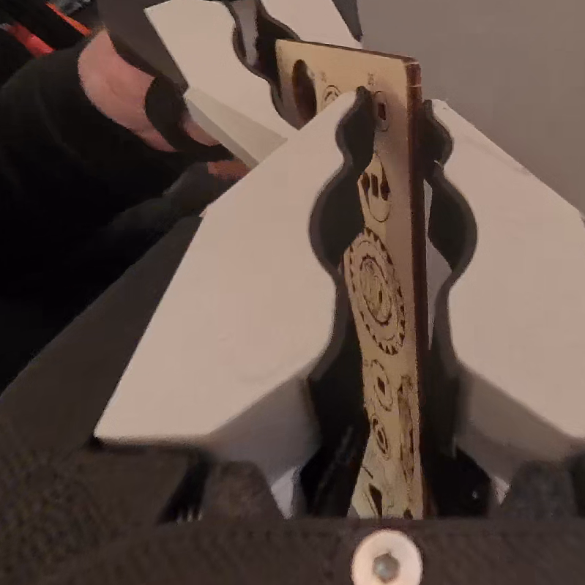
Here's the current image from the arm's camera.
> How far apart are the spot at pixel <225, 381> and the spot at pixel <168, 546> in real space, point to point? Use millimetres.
I'd say 20 millimetres.
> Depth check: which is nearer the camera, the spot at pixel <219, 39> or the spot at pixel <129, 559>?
Going with the spot at pixel <129, 559>.
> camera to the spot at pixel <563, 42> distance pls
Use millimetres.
I'd say 288 millimetres.
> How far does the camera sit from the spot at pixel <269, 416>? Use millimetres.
The depth is 72 millimetres.
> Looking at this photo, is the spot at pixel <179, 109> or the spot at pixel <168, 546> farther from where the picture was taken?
The more distant is the spot at pixel <179, 109>.
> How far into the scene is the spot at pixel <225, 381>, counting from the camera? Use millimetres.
I'd say 75 millimetres.
